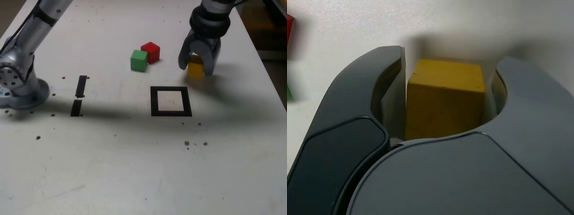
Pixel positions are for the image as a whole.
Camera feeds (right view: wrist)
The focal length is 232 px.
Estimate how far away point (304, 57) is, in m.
0.192
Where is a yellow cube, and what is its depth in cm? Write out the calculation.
Pixel: (446, 98)
Edges: (407, 99), (484, 99)
Apparent span = 484 - 407 = 77 px
Physical span ≈ 3.8 cm
Distance = focal length * physical span / apparent span = 232 * 3.8 / 77 = 11.4 cm
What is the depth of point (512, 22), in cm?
15.0
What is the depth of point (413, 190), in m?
0.053
